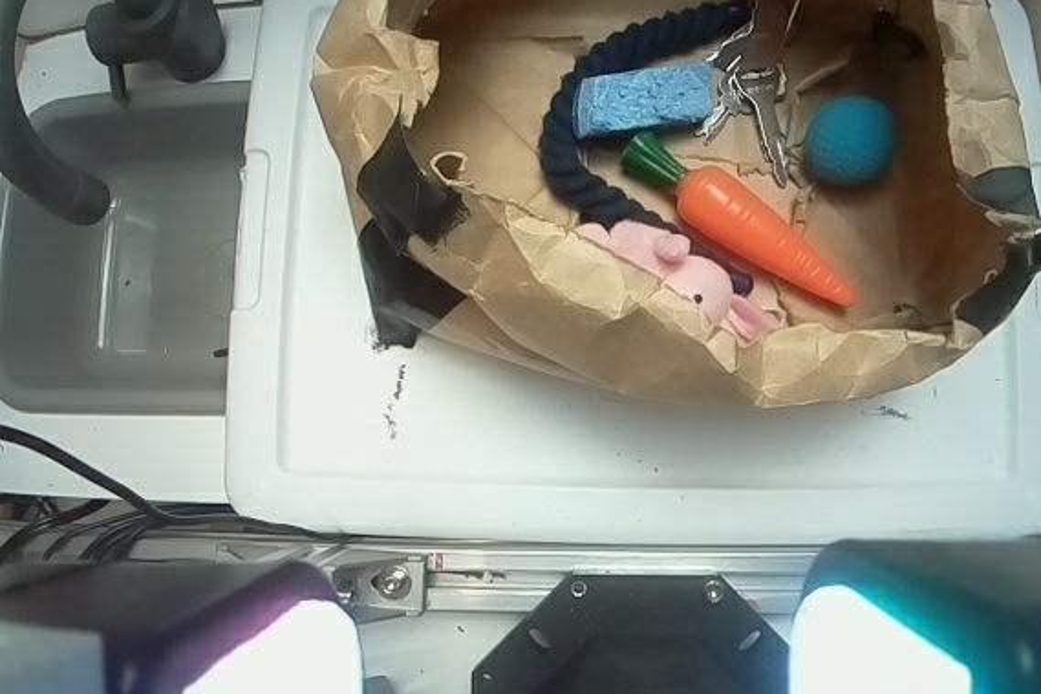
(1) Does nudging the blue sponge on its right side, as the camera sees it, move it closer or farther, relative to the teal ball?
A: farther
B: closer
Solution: A
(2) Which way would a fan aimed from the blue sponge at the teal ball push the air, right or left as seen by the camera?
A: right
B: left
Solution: A
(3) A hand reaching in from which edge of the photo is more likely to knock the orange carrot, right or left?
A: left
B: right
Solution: B
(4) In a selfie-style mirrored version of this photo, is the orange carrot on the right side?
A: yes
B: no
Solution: B
